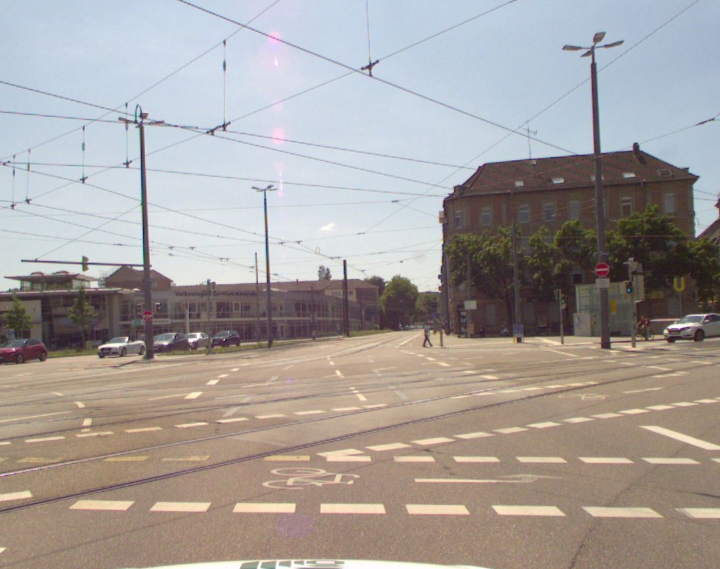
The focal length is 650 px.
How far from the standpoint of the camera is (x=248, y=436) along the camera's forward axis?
27.0ft

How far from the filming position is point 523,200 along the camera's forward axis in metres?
73.9

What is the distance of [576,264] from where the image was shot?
72947mm

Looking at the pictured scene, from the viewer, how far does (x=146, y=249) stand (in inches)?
1414

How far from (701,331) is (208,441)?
36.2 meters

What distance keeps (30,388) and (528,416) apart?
45.9 ft

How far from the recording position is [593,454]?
740 cm

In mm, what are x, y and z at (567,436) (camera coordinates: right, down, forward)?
(2540, 1907, 8442)

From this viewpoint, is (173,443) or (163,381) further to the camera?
(163,381)

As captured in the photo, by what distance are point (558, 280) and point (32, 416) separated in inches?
2375

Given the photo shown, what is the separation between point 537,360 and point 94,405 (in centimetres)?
1697

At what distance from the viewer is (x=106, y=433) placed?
874 centimetres

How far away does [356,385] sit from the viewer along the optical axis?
51.4ft

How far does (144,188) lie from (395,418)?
30413 millimetres

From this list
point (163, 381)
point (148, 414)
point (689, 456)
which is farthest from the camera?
point (163, 381)

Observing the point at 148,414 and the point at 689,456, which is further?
the point at 148,414

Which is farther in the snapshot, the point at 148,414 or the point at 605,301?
the point at 605,301

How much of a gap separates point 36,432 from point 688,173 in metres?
74.9

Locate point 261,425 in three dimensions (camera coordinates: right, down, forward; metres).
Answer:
(-1.52, 2.06, 9.37)

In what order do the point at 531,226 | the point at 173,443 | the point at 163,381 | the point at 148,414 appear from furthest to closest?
the point at 531,226 → the point at 163,381 → the point at 148,414 → the point at 173,443

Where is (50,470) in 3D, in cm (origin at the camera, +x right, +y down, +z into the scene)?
(-324, 191, 630)

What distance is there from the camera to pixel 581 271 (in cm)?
7286

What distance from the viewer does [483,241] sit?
70.6 m
